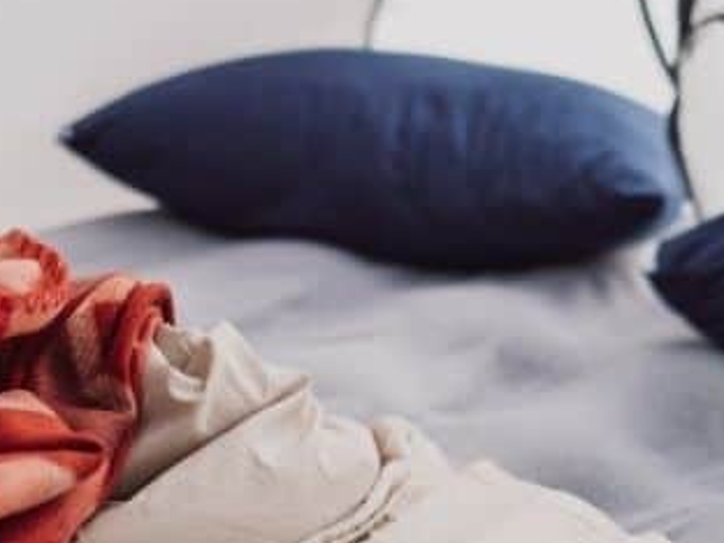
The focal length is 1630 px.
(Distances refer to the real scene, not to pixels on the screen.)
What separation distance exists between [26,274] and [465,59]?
1.15 m

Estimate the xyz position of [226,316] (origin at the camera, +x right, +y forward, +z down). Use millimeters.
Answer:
(-133, 1619, 44)

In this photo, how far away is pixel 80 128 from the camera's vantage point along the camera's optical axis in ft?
6.50

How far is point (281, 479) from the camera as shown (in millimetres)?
1003

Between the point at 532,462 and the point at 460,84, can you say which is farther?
the point at 460,84

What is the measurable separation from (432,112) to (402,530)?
0.92 m

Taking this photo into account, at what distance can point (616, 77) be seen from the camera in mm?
2048

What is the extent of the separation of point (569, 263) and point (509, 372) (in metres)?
0.29

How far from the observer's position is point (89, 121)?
1.98 meters

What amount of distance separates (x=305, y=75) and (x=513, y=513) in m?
1.01

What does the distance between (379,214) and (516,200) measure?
0.15 metres

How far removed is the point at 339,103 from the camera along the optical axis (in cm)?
188

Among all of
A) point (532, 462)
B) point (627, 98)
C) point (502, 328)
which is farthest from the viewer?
point (627, 98)

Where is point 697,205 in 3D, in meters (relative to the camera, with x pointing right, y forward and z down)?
(0.37, 1.80, -0.07)

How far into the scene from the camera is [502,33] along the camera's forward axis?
83.5 inches

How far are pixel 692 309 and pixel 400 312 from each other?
11.6 inches

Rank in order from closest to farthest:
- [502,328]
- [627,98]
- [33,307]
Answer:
[33,307], [502,328], [627,98]

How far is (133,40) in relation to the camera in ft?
6.92

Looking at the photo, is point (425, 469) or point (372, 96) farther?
point (372, 96)

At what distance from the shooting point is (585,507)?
108 cm

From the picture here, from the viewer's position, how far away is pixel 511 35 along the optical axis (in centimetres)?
211

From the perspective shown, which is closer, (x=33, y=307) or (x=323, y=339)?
(x=33, y=307)

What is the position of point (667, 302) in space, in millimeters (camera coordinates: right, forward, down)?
(303, 1608, 31)
